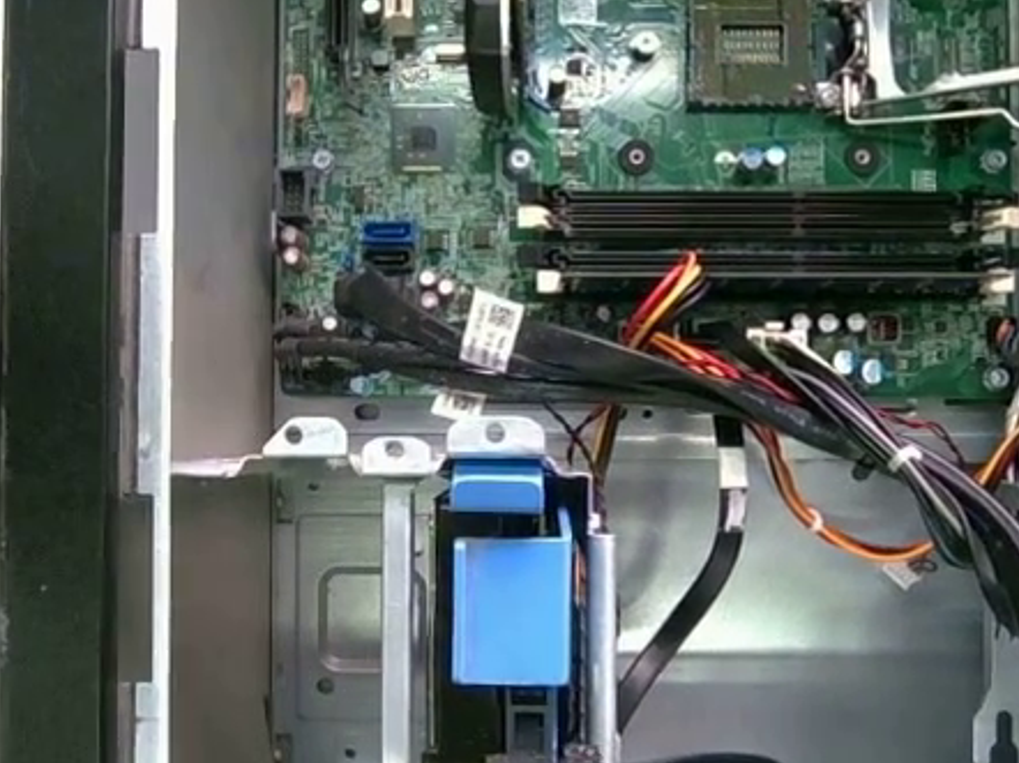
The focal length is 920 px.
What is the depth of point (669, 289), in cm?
23.8
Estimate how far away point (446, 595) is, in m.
0.17
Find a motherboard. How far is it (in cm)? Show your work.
Location: (563, 70)
Endpoints: (283, 114), (1011, 133)
Apparent span = sqrt((1011 - 283)^2 + (133 - 114)^2) = 728 px
Physical span ≈ 24.2 cm
Distance from the camera = focal length * physical span / apparent span = 920 * 24.2 / 728 = 30.6 cm
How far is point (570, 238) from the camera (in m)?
0.30
